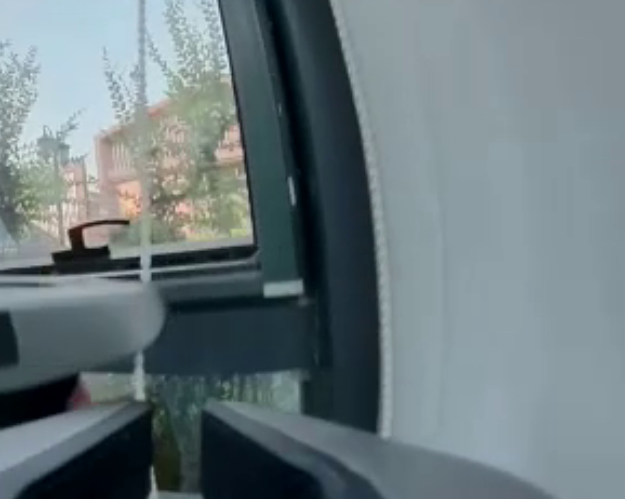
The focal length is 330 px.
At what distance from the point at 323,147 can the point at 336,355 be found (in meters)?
0.148

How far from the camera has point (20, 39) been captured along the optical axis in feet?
1.123

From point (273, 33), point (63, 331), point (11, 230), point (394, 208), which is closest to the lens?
point (63, 331)

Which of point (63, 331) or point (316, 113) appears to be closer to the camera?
point (63, 331)

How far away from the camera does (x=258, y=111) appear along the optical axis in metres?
0.259

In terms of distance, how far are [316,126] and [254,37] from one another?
10.7cm

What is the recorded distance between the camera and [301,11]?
224mm

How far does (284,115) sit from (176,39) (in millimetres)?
299

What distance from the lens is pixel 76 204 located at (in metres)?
0.446

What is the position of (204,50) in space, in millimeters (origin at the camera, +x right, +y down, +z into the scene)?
(-139, -297, 420)

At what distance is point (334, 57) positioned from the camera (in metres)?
0.230

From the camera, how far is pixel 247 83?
0.840 ft

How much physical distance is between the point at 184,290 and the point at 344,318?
13.0 centimetres

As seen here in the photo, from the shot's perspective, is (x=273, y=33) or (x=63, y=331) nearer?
(x=63, y=331)

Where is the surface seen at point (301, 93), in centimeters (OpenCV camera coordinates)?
(-0.3, -11.7, 24.0)

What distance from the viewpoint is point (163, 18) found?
1.294ft

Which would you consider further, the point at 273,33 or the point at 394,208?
the point at 273,33

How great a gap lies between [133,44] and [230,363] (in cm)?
47.8

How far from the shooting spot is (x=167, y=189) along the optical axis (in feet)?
1.540

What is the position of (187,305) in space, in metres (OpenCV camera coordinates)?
(-0.108, 0.052, 0.275)

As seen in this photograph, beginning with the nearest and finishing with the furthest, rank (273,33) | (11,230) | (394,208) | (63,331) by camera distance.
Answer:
(63,331) → (394,208) → (273,33) → (11,230)

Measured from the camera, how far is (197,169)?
1.538ft
